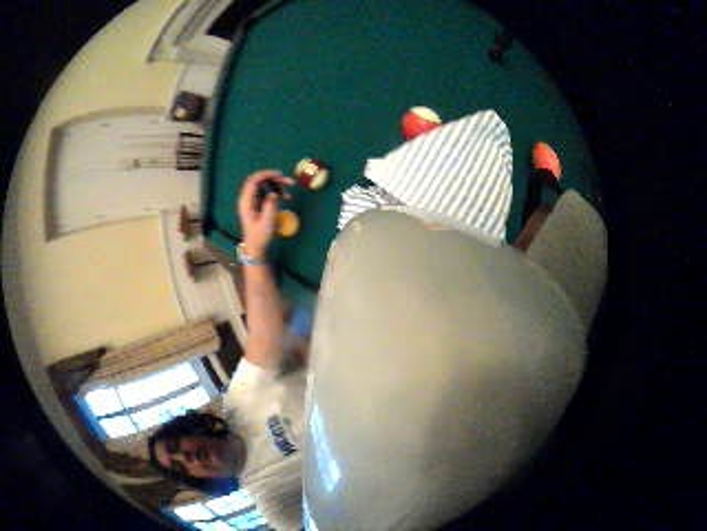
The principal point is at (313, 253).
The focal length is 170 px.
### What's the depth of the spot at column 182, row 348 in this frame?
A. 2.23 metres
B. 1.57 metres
B. 1.57 metres

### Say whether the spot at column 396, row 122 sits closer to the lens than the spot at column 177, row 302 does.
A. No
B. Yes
B. Yes

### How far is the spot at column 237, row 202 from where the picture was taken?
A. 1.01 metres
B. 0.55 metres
B. 0.55 metres

